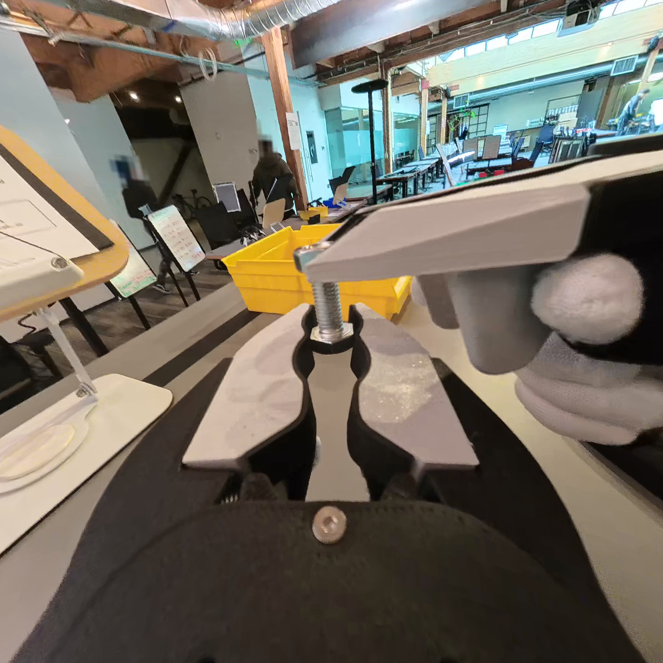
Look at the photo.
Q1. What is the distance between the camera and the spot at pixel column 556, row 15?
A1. 4449 mm

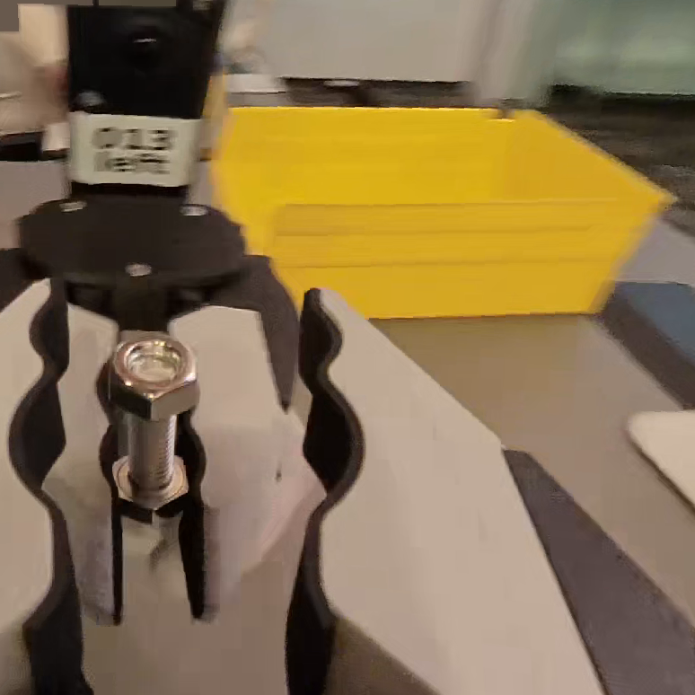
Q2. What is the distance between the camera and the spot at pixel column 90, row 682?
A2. 285 mm

